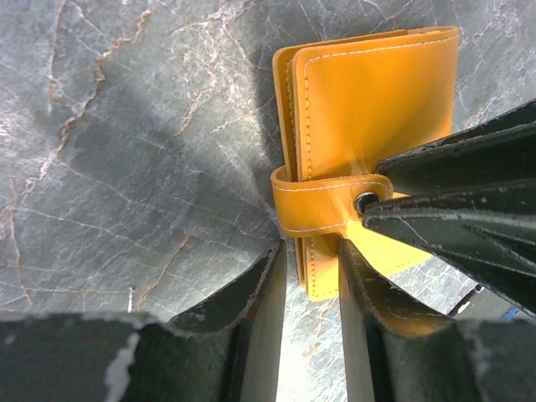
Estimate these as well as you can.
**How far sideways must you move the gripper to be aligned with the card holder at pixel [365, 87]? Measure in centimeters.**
1.9 cm to the right

